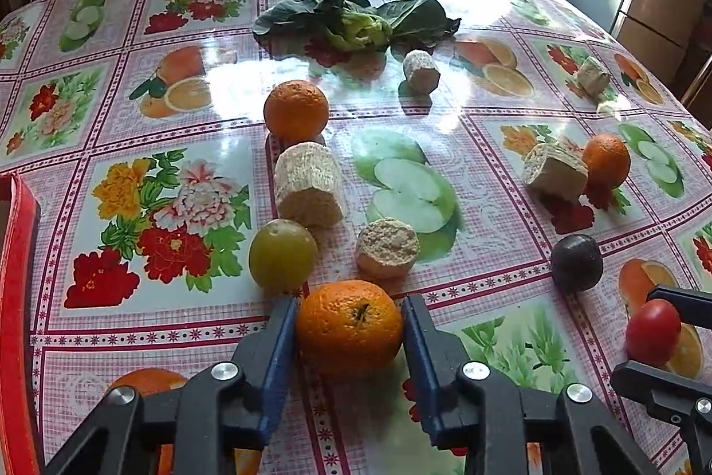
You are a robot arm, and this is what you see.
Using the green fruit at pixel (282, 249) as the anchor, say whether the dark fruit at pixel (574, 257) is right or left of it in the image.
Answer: Right
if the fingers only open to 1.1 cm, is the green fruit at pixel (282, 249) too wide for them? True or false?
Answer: True
